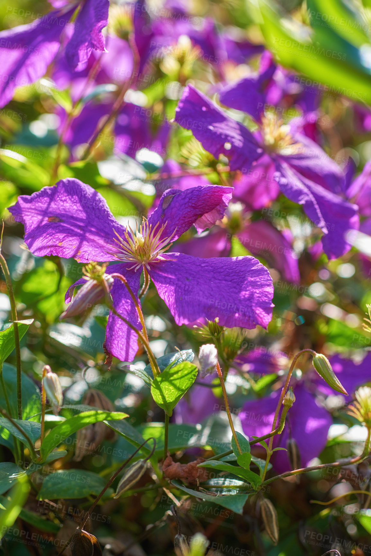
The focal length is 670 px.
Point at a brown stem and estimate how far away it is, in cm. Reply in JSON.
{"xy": [117, 102], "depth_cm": 27.6}
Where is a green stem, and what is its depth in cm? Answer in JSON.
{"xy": [280, 403], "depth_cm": 20.2}
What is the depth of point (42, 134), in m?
0.329
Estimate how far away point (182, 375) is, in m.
0.193
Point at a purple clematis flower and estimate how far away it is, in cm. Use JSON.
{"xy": [145, 249], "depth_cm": 21.6}
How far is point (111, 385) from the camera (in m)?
0.240
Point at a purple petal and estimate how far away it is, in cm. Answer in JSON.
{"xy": [215, 290], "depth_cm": 19.9}
